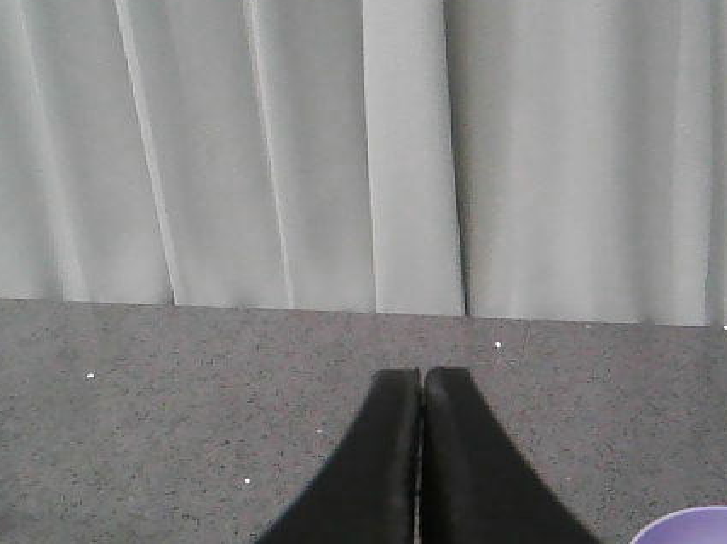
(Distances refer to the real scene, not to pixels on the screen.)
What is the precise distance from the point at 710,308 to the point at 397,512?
0.77 m

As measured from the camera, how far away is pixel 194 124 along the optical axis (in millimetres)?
833

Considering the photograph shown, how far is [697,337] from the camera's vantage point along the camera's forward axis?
762 mm

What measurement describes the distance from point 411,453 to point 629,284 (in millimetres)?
744

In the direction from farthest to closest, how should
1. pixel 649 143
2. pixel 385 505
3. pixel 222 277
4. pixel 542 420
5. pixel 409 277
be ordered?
pixel 222 277 > pixel 409 277 > pixel 649 143 > pixel 542 420 > pixel 385 505

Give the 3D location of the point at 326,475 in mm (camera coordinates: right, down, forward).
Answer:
(-4, 21, 88)

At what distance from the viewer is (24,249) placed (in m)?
0.97

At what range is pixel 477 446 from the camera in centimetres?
9.2

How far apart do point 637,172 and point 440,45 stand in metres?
0.21

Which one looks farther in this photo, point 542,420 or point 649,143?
point 649,143

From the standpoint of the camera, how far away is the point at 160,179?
0.86m

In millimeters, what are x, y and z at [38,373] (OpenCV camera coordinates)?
(-308, 95, 835)

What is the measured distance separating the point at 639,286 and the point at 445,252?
18.9cm

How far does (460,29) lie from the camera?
2.449 feet

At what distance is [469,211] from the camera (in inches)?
31.99

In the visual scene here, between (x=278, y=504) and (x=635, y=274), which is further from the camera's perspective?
(x=635, y=274)

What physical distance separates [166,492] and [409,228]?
0.33m

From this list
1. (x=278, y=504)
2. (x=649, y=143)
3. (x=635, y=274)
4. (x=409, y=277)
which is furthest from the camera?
(x=409, y=277)

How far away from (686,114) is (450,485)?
2.319ft

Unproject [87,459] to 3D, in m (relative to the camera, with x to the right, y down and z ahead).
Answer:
(-0.219, 0.150, 0.704)

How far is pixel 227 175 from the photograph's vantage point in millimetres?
858

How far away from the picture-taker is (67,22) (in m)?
0.81

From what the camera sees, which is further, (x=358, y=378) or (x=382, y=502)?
(x=358, y=378)
